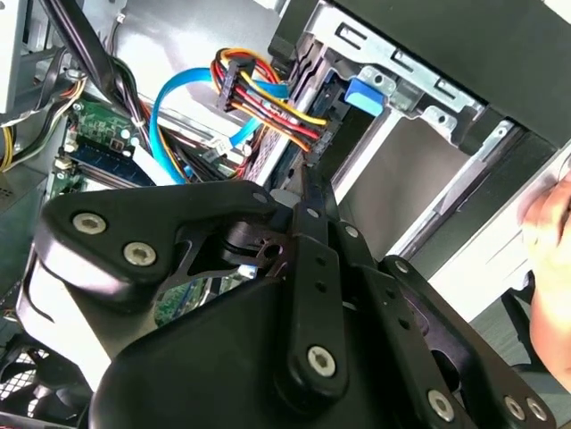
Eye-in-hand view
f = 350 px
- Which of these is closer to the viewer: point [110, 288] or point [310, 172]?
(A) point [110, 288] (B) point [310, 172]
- (A) point [110, 288]
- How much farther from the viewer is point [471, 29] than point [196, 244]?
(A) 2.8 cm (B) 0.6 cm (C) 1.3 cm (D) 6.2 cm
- (A) 2.8 cm
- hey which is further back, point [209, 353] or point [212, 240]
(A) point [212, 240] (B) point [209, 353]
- (A) point [212, 240]
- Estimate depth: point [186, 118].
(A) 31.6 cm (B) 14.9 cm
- (A) 31.6 cm
